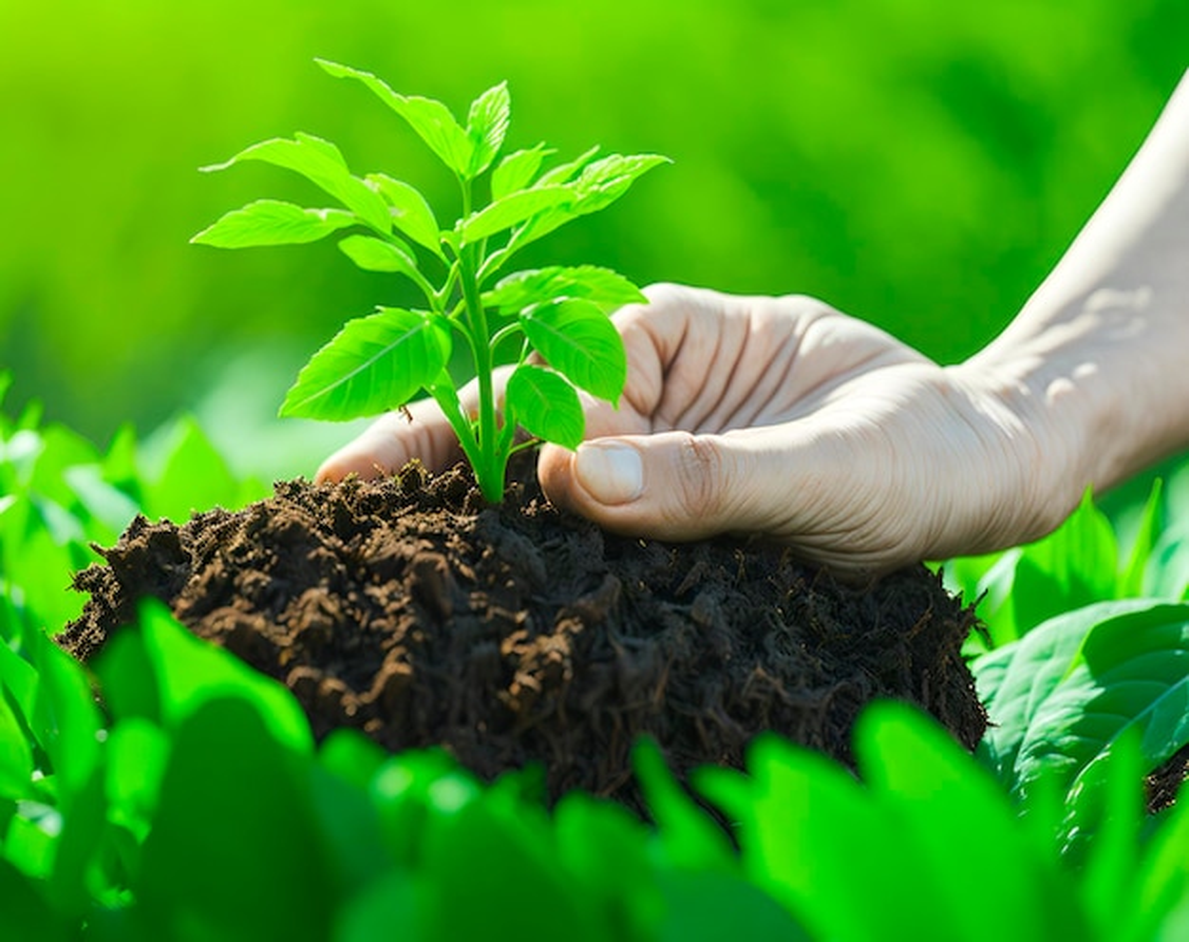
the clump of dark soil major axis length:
18.6 cm
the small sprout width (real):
9.3 cm
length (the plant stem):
7.1 cm
